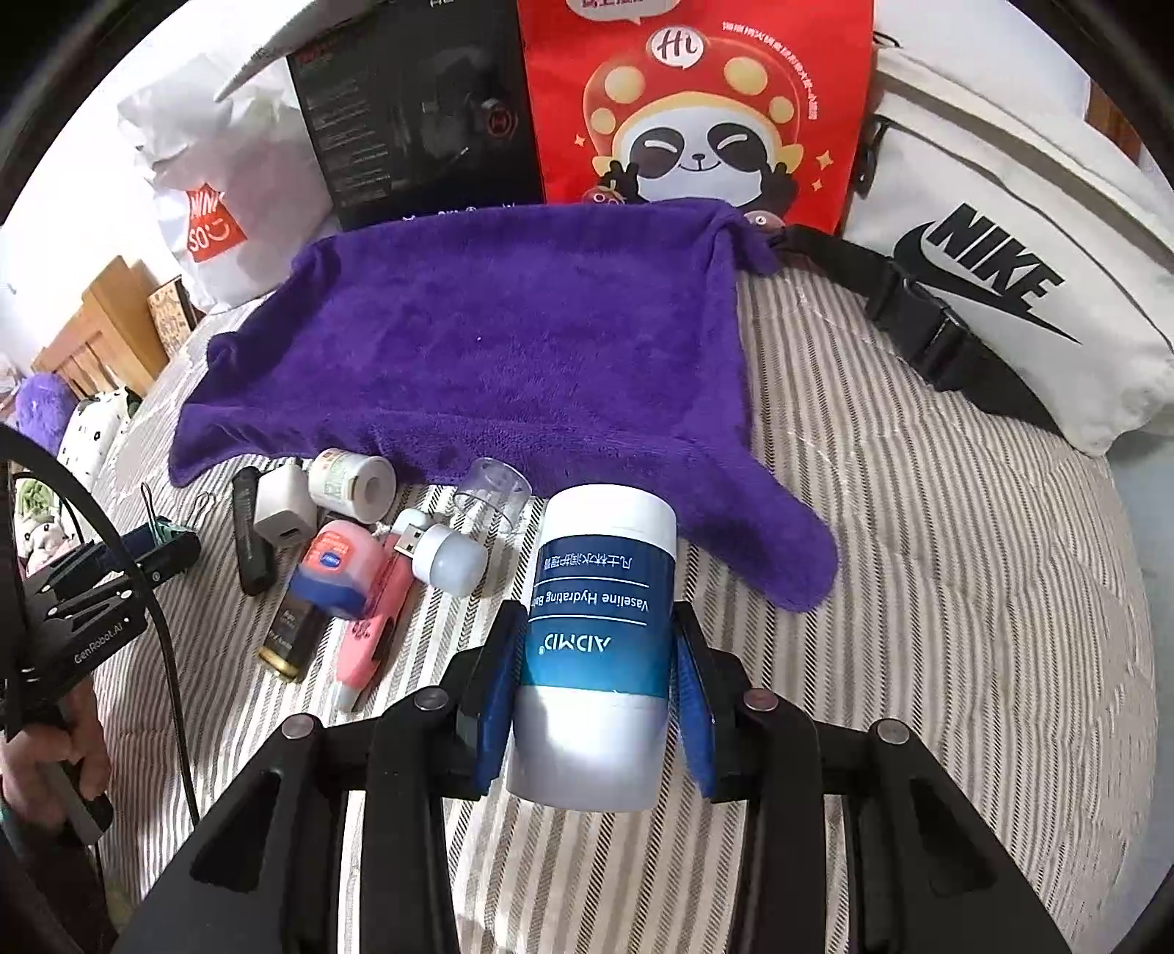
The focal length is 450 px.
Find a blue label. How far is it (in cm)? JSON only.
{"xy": [601, 604], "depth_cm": 9.9}
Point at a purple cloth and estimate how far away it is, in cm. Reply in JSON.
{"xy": [564, 343], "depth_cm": 23.1}
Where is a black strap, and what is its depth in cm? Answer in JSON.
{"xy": [927, 332], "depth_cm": 19.6}
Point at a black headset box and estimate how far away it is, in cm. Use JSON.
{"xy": [397, 144], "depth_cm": 25.8}
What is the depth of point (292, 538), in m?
0.180
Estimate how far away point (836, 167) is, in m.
0.218
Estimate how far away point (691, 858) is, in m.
0.111
